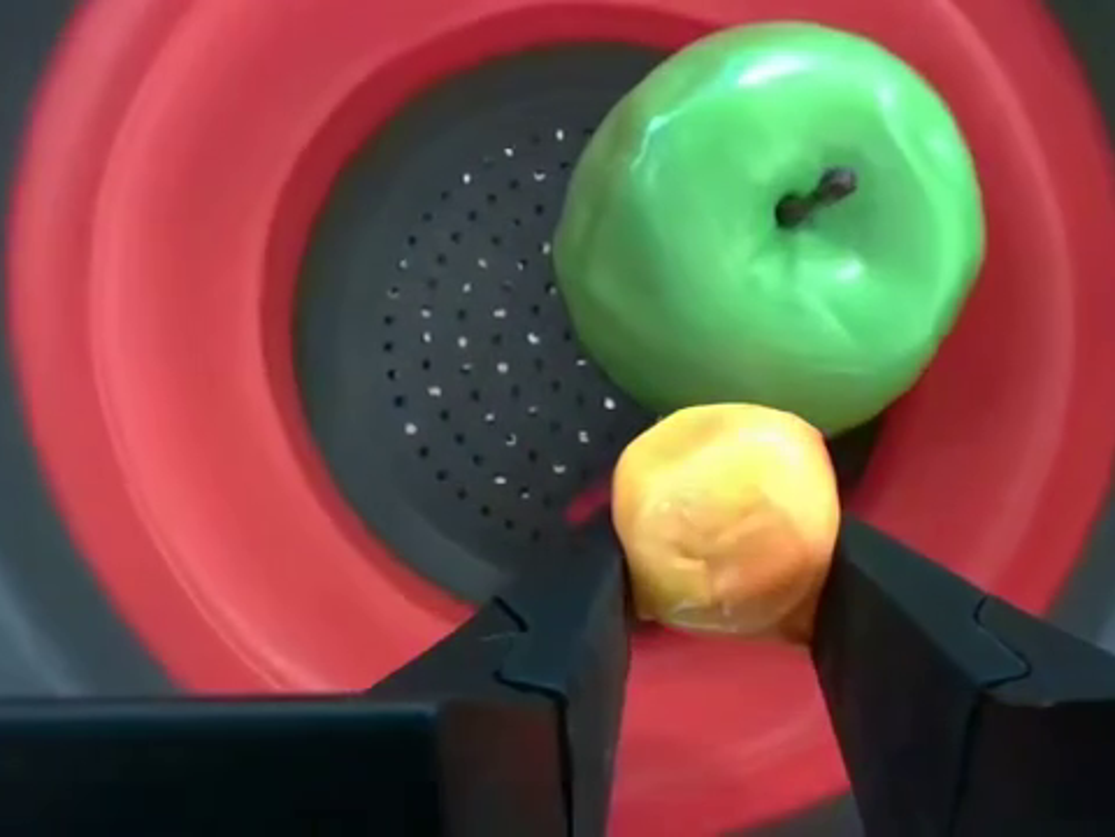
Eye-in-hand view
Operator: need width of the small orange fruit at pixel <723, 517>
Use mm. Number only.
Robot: 27
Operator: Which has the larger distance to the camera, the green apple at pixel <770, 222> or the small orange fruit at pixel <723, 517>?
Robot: green apple
